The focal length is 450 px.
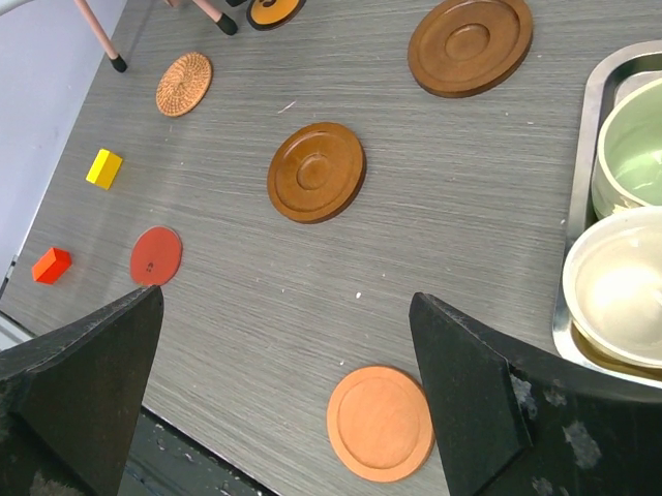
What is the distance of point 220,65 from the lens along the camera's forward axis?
58.5 cm

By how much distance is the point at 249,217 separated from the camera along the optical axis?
1.615 ft

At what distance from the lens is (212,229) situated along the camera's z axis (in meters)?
0.510

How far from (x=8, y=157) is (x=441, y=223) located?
2.337ft

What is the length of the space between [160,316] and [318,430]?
0.283 meters

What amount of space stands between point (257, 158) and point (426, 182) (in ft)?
0.663

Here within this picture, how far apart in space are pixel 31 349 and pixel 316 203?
37.1 cm

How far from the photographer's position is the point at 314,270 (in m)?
0.439

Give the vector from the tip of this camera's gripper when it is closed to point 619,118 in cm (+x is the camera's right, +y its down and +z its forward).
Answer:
(18.8, -9.5, 13.3)

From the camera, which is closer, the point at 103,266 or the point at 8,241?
the point at 103,266

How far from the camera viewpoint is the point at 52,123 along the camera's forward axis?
744 mm

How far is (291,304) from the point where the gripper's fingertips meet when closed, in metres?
0.294

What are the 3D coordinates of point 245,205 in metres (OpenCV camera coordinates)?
(-0.097, -0.048, 0.498)

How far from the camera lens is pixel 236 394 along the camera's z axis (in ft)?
1.432

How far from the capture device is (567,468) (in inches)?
2.73

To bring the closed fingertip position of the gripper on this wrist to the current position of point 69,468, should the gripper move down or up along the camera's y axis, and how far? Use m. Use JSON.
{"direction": "down", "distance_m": 0.027}

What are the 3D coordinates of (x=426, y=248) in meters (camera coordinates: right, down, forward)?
(0.082, 0.000, 0.397)

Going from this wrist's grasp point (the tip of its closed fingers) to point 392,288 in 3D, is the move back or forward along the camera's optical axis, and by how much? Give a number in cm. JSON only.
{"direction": "forward", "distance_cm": 25.2}

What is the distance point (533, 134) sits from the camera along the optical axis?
1.266 ft

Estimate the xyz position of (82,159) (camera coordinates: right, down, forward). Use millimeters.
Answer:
(-393, -140, 672)

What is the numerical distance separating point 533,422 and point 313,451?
34.7 cm

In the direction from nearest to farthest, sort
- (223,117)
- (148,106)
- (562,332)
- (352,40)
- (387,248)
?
(562,332)
(387,248)
(352,40)
(223,117)
(148,106)

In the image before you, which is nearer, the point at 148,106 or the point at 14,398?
the point at 14,398

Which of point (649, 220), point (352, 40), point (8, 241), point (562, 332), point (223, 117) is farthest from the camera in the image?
point (8, 241)

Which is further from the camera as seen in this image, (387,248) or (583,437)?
(387,248)

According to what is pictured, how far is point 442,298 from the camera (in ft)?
1.246

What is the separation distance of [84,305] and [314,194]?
36.4 cm
